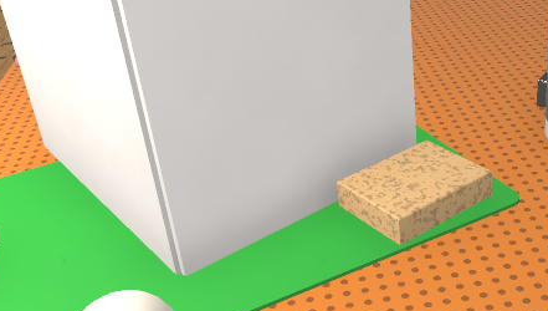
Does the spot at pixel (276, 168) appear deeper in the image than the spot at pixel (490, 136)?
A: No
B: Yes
A
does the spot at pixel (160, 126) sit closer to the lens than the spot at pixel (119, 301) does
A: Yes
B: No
B
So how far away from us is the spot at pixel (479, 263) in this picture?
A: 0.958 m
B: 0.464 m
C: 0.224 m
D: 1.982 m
B
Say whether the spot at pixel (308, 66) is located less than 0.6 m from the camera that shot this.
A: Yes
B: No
A
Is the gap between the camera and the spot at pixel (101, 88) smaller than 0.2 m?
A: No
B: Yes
A
